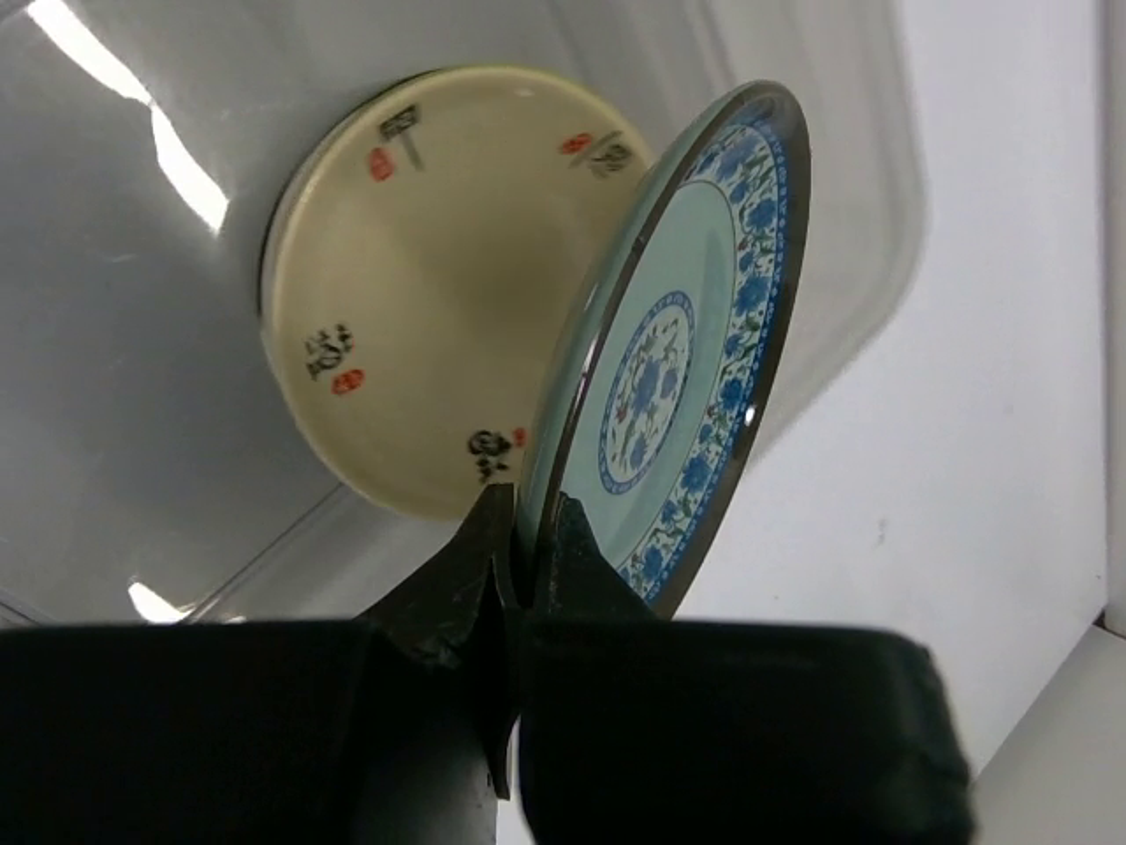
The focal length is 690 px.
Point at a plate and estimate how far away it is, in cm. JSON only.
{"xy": [440, 233], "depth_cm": 22.2}
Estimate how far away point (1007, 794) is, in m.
0.857
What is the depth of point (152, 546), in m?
0.247
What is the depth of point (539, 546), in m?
0.113
